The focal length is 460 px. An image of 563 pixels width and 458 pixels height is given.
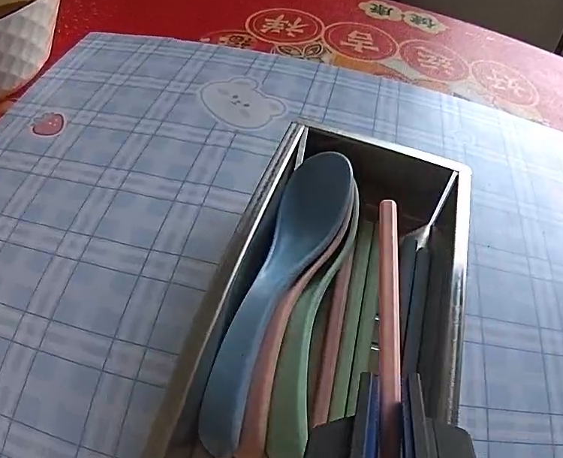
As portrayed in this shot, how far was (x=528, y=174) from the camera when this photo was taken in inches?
11.75

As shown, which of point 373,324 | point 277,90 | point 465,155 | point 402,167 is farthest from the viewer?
point 277,90

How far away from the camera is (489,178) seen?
289mm

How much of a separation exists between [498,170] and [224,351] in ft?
0.760

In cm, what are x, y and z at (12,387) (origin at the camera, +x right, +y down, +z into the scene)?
(-12.3, 6.4, 17.1)

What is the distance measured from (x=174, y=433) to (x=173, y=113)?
0.221m

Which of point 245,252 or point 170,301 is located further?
point 170,301

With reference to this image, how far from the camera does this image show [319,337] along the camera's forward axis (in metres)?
0.197

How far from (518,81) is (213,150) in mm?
314

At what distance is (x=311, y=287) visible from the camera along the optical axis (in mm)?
193

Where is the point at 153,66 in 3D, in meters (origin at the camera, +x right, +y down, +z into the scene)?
(-0.105, -0.126, 0.340)

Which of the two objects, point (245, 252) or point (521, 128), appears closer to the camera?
point (245, 252)

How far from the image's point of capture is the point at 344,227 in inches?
8.31

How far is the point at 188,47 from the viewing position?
36.4 centimetres

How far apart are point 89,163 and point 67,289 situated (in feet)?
0.293

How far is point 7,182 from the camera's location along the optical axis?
249 mm

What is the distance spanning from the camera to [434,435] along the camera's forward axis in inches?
3.43

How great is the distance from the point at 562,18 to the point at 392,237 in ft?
4.107

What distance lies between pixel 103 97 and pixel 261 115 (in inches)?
4.66

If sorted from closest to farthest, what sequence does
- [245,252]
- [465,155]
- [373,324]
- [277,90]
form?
1. [245,252]
2. [373,324]
3. [465,155]
4. [277,90]

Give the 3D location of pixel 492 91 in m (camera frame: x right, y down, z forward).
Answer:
(0.186, -0.130, 0.376)

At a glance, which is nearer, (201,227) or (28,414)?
(28,414)

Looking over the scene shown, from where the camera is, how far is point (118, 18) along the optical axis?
39.9 centimetres
